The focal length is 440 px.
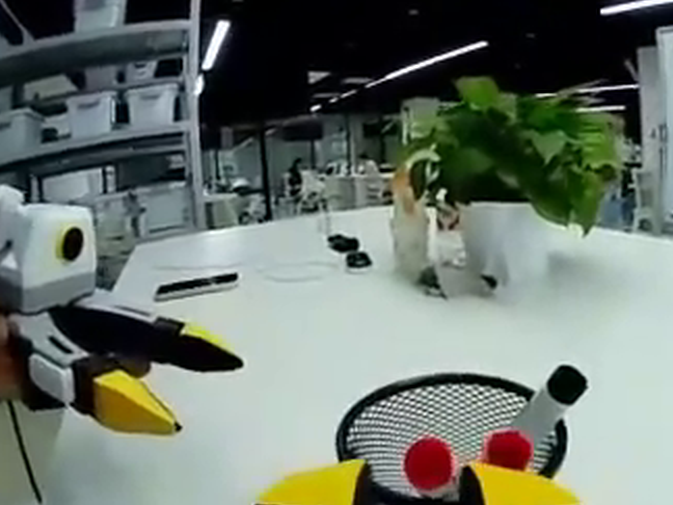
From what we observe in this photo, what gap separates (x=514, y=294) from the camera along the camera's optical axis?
619 mm

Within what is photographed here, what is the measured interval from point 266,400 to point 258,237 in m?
1.05

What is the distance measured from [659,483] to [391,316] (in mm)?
415

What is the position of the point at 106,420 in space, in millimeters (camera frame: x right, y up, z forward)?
(-131, -90, 207)

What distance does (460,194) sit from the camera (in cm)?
65.2

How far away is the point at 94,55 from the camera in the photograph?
2.29 m

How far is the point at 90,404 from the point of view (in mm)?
209

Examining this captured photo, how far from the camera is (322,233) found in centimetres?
134.6

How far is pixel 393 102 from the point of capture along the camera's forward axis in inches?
209.77

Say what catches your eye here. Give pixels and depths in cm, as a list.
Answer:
- pen holder [381, 433]: 17.7 cm
- black-capped marker [545, 402]: 14.4 cm
- red marker cap [426, 464]: 11.8 cm

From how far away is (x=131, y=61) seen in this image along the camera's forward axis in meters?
2.60

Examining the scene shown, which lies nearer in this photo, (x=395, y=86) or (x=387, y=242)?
(x=387, y=242)

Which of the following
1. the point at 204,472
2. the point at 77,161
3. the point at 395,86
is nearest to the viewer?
the point at 204,472

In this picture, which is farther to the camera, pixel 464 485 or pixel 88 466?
pixel 88 466

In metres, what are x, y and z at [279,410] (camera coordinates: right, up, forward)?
(-0.054, -0.140, 0.374)

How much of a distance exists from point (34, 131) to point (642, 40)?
5853 millimetres

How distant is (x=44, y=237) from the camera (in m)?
0.24

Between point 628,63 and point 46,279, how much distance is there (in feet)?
18.67
